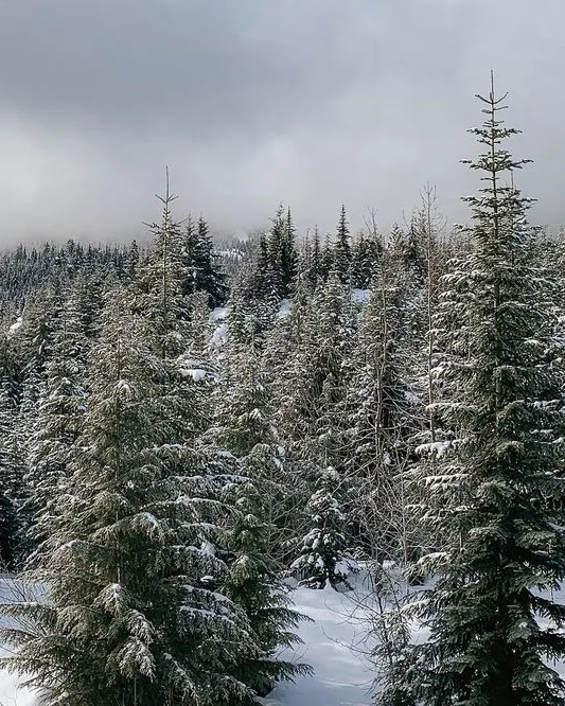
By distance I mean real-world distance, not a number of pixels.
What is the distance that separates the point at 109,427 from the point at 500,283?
7901mm

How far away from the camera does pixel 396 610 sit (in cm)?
1762

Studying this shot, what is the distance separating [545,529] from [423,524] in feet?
7.19

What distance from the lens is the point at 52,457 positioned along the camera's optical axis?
15732 mm

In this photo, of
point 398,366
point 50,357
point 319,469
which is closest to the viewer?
point 319,469

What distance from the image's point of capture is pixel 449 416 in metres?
15.9

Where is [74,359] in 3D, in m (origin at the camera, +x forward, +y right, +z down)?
(33.29, -8.92, 0.26)

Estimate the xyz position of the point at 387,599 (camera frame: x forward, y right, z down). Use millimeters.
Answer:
(21030, 2515, 5977)

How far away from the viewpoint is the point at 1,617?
49.4 feet

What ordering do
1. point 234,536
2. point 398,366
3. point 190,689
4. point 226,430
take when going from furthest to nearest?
point 398,366 > point 226,430 > point 234,536 > point 190,689

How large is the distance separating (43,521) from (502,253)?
10027mm

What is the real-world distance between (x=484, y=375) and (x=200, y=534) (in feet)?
20.0

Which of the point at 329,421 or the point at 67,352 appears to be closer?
the point at 329,421

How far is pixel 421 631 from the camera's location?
25.4 m

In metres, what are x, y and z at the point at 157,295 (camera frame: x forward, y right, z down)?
(17.69, -2.87, -1.33)

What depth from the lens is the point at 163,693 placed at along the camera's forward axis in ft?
47.3

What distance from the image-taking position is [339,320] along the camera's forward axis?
134ft

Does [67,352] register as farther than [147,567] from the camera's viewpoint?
Yes

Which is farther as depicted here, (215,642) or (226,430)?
(226,430)

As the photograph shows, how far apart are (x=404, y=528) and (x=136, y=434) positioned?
20.4 feet

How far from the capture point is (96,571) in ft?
46.5

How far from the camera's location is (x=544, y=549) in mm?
15441

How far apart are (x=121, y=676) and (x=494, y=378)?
8.43 m
